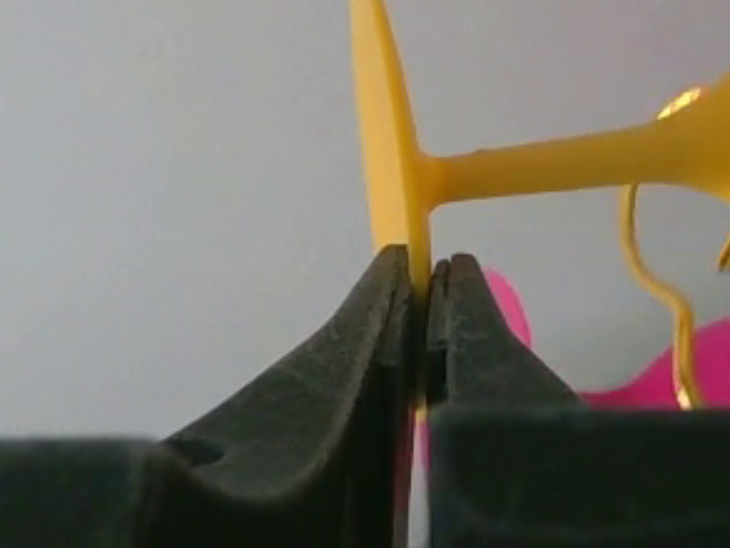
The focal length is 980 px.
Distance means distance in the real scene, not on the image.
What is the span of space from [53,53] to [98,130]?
5.4 centimetres

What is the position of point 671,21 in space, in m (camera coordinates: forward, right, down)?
(0.371, 0.122, -0.100)

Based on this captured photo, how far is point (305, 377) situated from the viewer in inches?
3.73

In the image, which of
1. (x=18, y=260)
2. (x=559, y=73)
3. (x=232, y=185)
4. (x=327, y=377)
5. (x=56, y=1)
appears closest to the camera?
(x=327, y=377)

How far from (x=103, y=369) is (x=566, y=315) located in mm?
300

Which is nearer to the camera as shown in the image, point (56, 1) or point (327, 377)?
point (327, 377)

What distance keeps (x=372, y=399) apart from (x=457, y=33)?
31.0 cm

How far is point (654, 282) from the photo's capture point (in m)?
0.56

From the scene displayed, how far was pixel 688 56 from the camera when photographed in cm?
38.9

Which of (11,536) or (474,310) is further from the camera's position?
(474,310)

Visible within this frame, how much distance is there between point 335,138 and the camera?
0.44 meters

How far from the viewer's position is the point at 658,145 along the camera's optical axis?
6.09 inches

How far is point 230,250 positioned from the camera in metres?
0.53

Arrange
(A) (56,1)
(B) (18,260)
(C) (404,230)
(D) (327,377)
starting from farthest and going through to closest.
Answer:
(B) (18,260) → (A) (56,1) → (C) (404,230) → (D) (327,377)

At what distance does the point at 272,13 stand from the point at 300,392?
0.975ft

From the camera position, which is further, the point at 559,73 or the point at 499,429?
the point at 559,73

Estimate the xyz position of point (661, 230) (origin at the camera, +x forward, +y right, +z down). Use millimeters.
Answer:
(521, 161, -23)

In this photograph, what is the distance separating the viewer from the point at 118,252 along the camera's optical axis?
0.53 m

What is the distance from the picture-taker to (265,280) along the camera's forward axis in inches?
22.09

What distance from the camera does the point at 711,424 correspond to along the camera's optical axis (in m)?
0.03

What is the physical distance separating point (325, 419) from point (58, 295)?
51.2cm

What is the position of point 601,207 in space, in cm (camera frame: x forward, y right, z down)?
(50.0, 12.3, -3.4)

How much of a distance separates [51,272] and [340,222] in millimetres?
160
